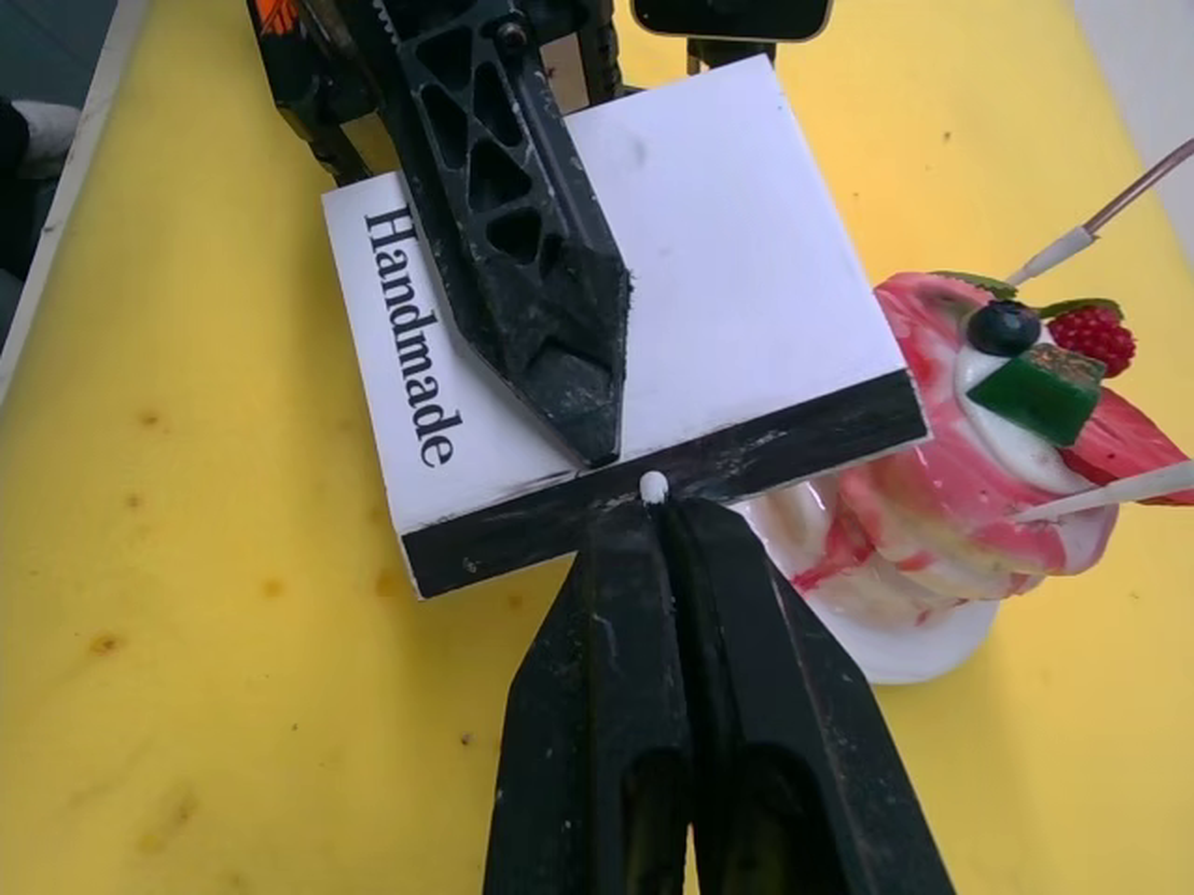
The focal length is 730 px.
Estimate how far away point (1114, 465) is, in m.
0.154
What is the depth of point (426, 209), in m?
0.122
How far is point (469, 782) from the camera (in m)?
0.155
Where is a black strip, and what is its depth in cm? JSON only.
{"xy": [777, 448], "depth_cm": 11.4}
